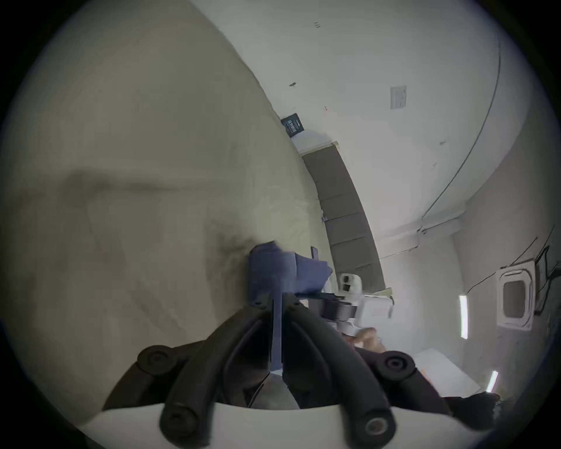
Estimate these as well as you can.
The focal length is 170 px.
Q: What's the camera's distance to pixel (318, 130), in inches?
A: About 45.8 inches.
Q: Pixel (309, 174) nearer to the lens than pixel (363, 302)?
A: No.
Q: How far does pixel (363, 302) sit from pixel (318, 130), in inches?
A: About 50.1 inches.
